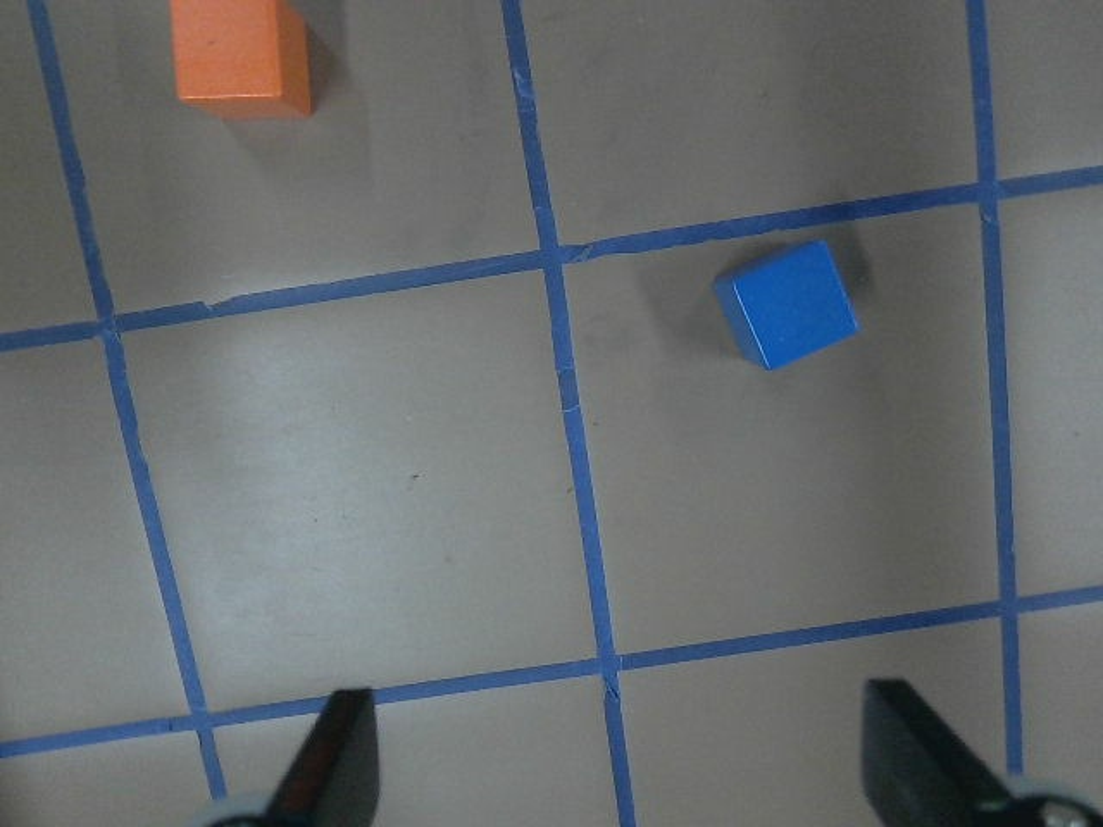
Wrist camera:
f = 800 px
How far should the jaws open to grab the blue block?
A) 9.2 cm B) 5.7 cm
B
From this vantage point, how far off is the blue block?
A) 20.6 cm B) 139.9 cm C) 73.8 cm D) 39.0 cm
D
